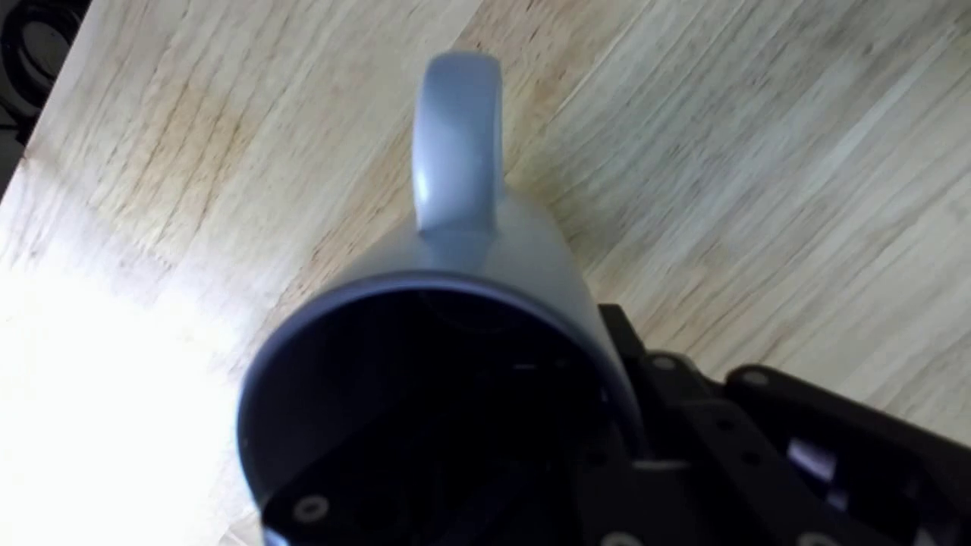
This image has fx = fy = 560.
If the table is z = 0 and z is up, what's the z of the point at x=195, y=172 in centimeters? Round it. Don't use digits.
zero centimetres

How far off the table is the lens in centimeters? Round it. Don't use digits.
twenty-five centimetres

